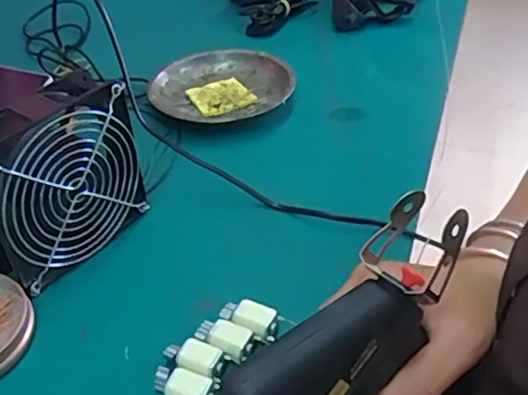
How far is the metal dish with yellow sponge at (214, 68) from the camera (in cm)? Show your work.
Edges: (147, 95), (295, 76)
Real size ~ 15.5 cm
Size in pixels = sqrt((295 - 147)**2 + (95 - 76)**2) = 149 px
Focal length ~ 600 px
Depth = focal length * real size / size in pixels = 600 * 15.5 / 149 = 62.4 cm
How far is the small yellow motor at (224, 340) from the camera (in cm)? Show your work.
Edges: (203, 321), (251, 351)
Real size ~ 3.6 cm
Size in pixels = sqrt((251 - 203)**2 + (351 - 321)**2) = 57 px
Depth = focal length * real size / size in pixels = 600 * 3.6 / 57 = 37.9 cm
